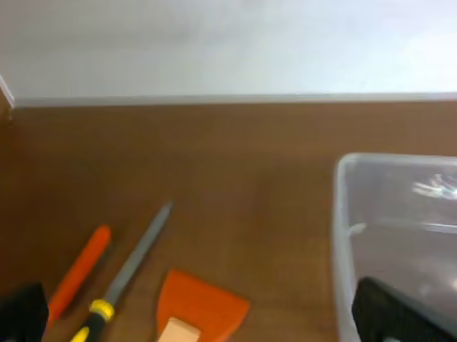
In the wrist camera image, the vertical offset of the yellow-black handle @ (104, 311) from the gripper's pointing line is 20.3 centimeters down.
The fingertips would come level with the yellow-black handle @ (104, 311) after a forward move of 17.5 centimeters.
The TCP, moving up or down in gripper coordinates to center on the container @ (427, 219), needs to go 13.2 centimeters down.
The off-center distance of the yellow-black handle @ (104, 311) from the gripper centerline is 10.4 centimeters left.
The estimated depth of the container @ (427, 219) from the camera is 37.2 centimeters.
